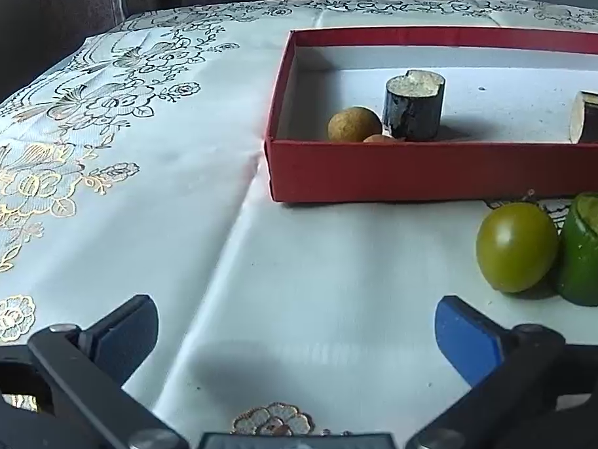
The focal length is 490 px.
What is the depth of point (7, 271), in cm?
20.4
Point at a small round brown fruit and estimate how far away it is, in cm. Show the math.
Location: (352, 124)
Edges: (328, 124), (381, 124)
Apparent size = 381 − 328 = 53 px
Actual size ≈ 2.8 cm
Distance = focal length × actual size / apparent size = 490 × 2.8 / 53 = 25.9 cm
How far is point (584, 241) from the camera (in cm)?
15.7
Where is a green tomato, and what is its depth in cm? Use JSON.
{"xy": [516, 245], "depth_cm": 16.6}
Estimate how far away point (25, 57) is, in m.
0.716
